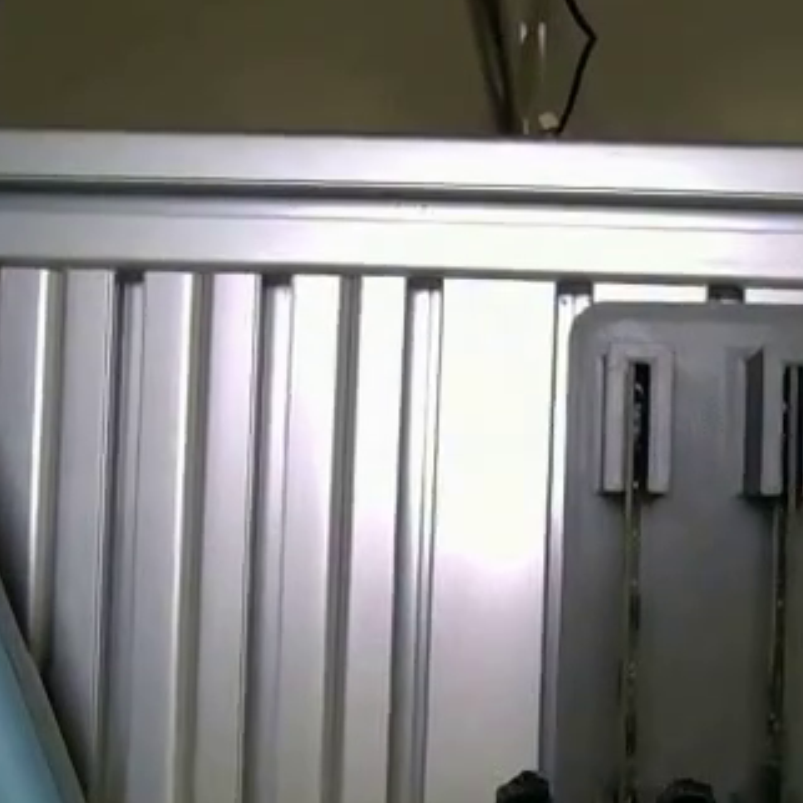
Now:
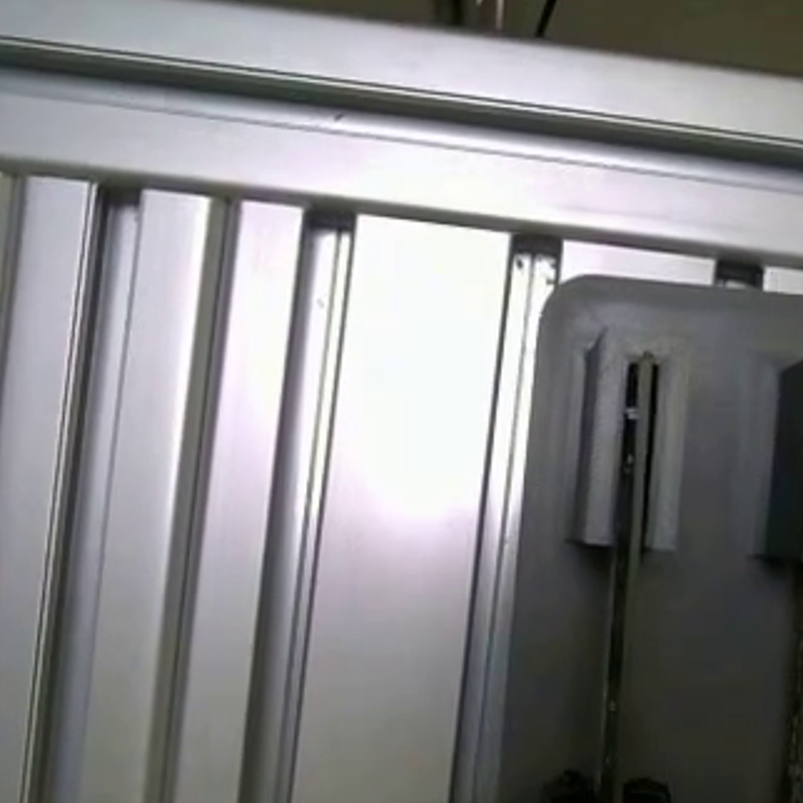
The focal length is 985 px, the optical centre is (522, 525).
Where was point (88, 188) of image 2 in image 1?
[254, 278]
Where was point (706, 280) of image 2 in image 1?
[698, 300]
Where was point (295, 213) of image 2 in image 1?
[400, 281]
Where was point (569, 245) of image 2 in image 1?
[598, 286]
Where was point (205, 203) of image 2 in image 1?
[336, 280]
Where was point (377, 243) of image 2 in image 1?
[459, 297]
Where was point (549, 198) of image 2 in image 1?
[580, 253]
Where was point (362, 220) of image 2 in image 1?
[447, 282]
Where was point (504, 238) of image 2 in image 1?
[551, 285]
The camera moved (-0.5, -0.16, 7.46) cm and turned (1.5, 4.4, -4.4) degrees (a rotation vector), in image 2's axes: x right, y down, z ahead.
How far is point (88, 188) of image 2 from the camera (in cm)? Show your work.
In image 1: (254, 278)
Lens distortion: small
Without the rotation = (254, 278) rotated by (-1.5, -4.4, 4.4) degrees = (192, 277)
Parallax in x = 192 - 88 = 104 px
Pixels from centre = 192 - 522 = -330 px
Depth = (focal length * move right - pixels from centre * move ahead) / parallax = (985 * (-0.5) - (-330) * 7.46) / 104 = (-492.5 - (-2461.8)) / 104 = 1969.3 / 104 = 18.9 cm
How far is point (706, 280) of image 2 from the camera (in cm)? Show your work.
In image 1: (698, 300)
Lens distortion: small
Without the rotation = (698, 300) rotated by (-1.5, -4.4, 4.4) degrees = (636, 340)
Parallax in x = 636 - 706 = -70 px
Pixels from centre = 636 - 522 = 114 px
Depth = (focal length * move right - pixels from centre * move ahead) / parallax = (985 * (-0.5) - 114 * 7.46) / (-70) = (-492.5 - 850.44) / (-70) = -1342.94 / (-70) = 19.2 cm
